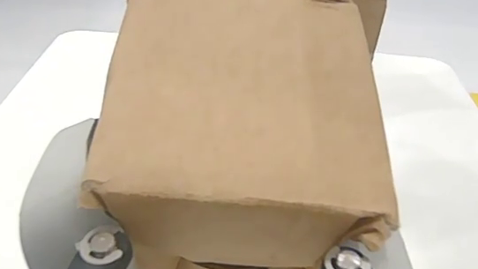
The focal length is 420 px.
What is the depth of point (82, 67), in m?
0.570
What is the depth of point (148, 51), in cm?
10.5
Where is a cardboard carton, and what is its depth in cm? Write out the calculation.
Location: (241, 152)
Opposite edges: (102, 109), (387, 156)
Apparent size = √((387 - 102)² + (156 - 109)²) = 289 px
Physical size ≈ 6.4 cm
Depth = focal length × physical size / apparent size = 420 × 6.4 / 289 = 9.3 cm
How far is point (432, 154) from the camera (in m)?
0.464
